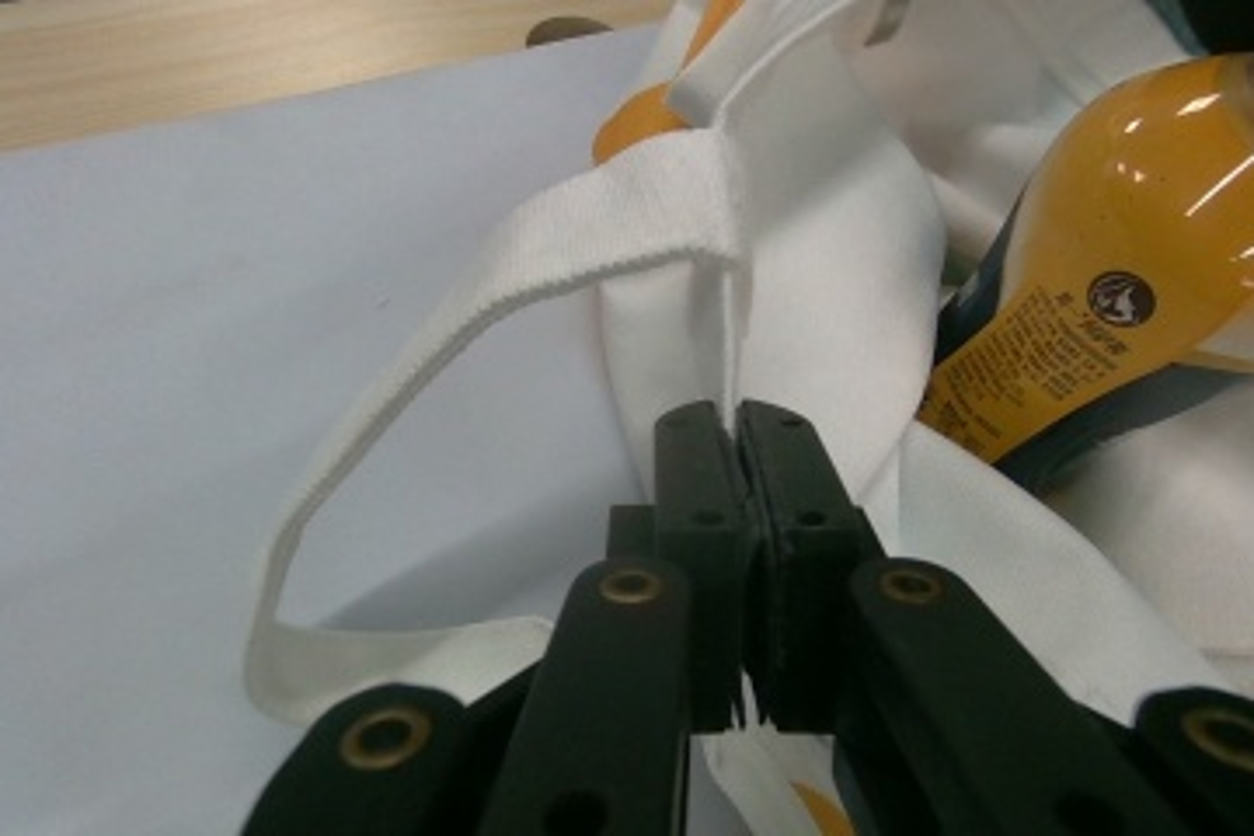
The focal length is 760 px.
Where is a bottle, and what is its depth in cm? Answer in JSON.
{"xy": [1186, 266], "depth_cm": 11.9}
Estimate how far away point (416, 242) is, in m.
0.243
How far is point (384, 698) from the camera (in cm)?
6.1
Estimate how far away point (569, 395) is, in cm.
22.8
